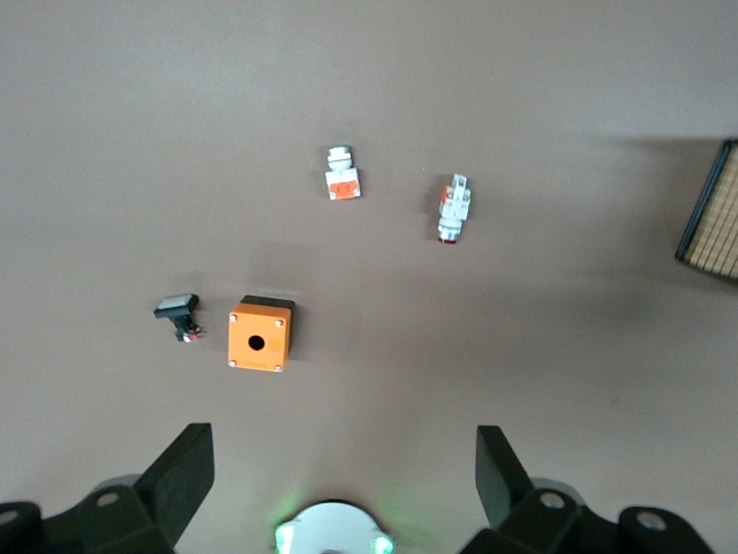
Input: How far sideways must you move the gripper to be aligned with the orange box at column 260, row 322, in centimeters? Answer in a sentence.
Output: Seen from the wrist camera, the orange box at column 260, row 322 is offset from the fingertips by 13.2 cm left.
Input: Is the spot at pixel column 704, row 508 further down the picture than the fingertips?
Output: Yes.
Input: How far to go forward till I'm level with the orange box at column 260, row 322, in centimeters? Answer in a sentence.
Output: The orange box at column 260, row 322 lies ahead of the gripper tips, along the gripper axis, by 39.5 cm.
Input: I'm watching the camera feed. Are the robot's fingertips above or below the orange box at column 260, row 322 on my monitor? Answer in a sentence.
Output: In the image, the robot's fingertips are below the orange box at column 260, row 322.
